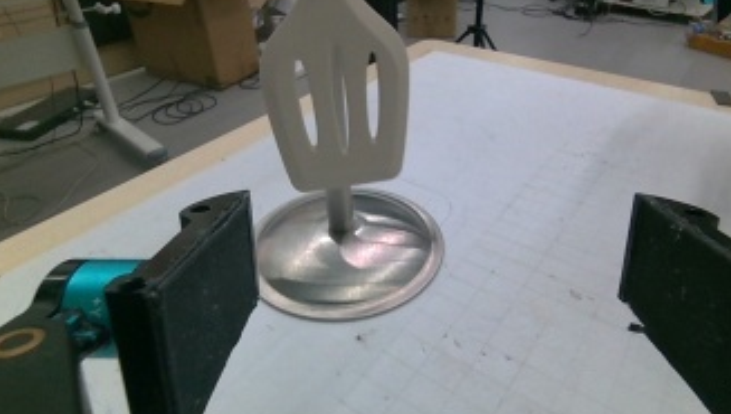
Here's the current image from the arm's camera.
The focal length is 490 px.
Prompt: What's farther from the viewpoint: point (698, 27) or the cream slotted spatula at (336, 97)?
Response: point (698, 27)

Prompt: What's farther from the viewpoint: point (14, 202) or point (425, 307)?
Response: point (14, 202)

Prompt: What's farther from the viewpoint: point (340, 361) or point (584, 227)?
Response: point (584, 227)

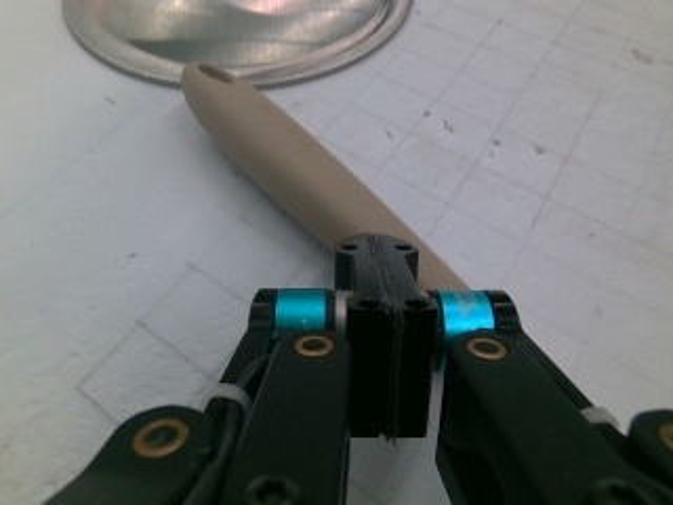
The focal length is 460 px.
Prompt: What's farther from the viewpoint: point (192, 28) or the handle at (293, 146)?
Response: point (192, 28)

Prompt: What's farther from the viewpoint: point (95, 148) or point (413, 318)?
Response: point (95, 148)

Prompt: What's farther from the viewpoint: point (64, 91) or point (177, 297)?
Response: point (64, 91)

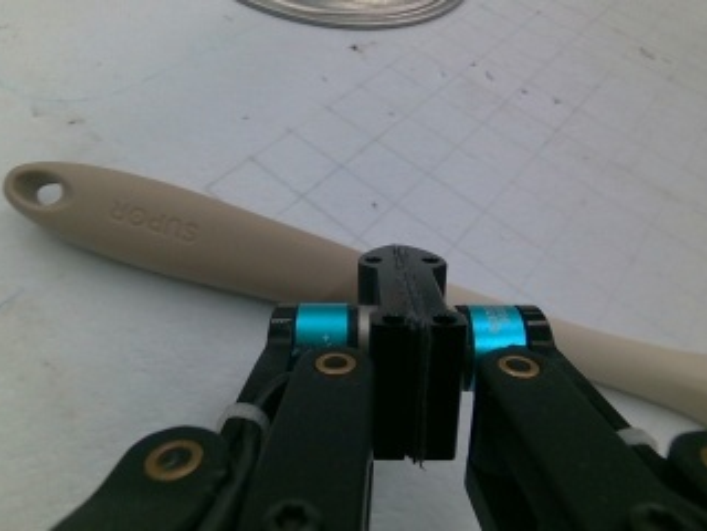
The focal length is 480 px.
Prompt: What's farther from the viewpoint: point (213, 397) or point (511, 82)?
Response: point (511, 82)

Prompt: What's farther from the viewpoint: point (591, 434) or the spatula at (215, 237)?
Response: spatula at (215, 237)

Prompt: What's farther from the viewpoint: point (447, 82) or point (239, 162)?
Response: point (447, 82)

